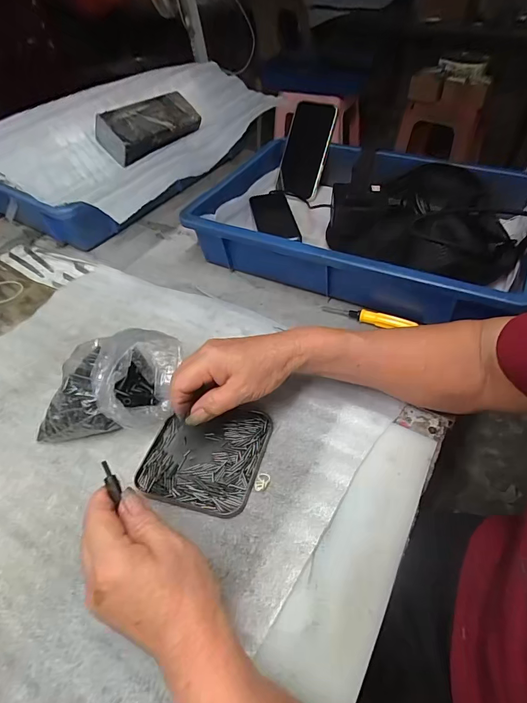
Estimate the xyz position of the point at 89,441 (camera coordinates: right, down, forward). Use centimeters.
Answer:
(-16.4, 8.6, 37.7)

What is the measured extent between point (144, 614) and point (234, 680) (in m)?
0.061

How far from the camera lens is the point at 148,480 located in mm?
342

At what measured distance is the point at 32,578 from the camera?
30.0 cm

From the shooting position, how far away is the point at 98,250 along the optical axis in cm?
59.7

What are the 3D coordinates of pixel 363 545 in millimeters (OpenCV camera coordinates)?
(79, 152, 285)

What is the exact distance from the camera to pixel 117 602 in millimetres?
216

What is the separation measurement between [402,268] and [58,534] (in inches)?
15.82

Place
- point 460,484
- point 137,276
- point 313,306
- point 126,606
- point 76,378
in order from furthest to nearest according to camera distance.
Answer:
point 460,484 > point 137,276 > point 313,306 > point 76,378 > point 126,606

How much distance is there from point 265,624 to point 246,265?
40.8 centimetres

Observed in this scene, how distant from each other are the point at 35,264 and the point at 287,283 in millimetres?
374

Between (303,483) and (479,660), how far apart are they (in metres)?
0.196

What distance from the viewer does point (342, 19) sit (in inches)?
59.93

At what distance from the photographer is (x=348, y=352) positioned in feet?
1.088

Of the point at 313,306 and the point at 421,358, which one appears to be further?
the point at 313,306

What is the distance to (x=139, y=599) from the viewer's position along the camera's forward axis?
21.7 centimetres

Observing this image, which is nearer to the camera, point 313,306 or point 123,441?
point 123,441

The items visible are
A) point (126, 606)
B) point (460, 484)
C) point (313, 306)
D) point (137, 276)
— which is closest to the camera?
point (126, 606)

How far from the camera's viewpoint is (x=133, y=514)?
0.260m

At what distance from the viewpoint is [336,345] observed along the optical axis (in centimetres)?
33.0

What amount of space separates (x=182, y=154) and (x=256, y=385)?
1.533 ft

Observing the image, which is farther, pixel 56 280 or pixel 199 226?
pixel 56 280

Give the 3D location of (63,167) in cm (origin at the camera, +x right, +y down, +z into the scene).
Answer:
(-28.7, -26.7, 59.1)
